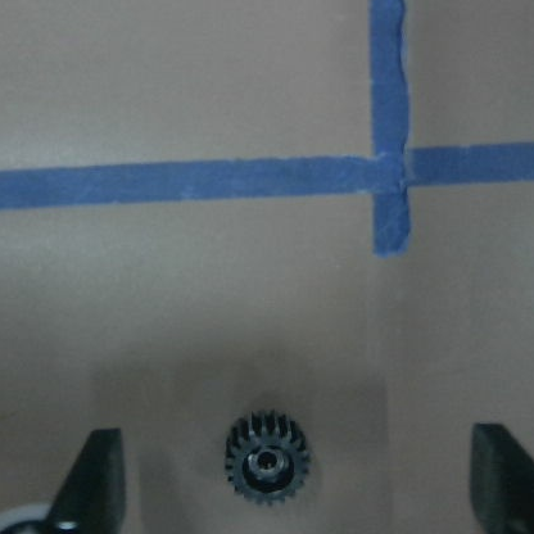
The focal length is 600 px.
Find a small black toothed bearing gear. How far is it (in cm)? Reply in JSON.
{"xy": [267, 456], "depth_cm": 15.6}
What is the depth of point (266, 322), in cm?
15.8
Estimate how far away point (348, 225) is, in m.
0.155
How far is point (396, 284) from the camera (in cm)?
15.8
